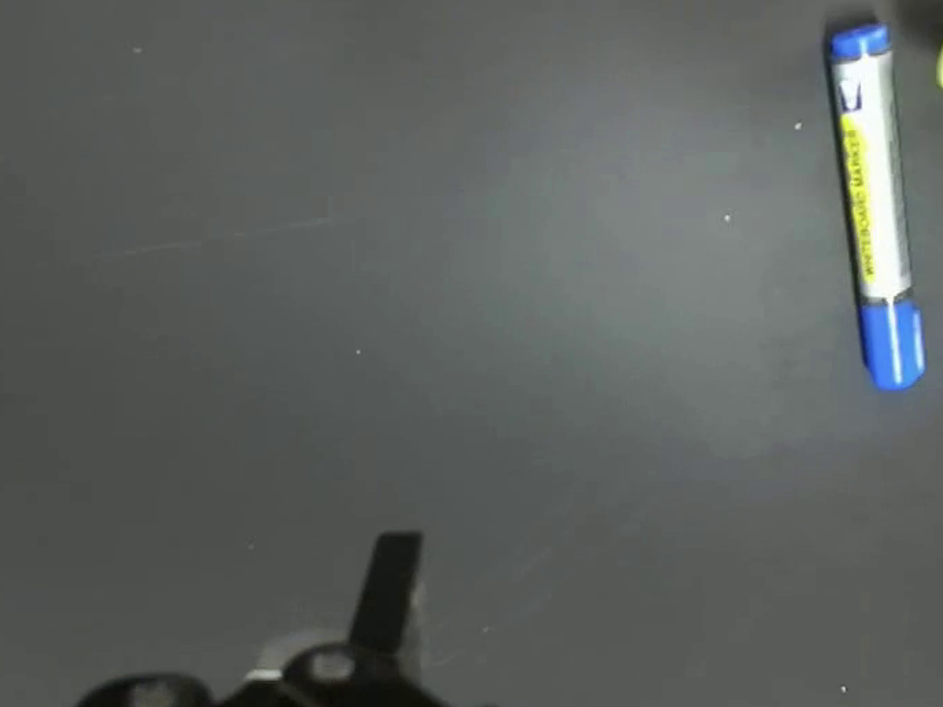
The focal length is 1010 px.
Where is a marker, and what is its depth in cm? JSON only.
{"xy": [865, 41], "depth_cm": 31.6}
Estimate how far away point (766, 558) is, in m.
0.438
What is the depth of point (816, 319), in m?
0.382
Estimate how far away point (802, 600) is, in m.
0.447
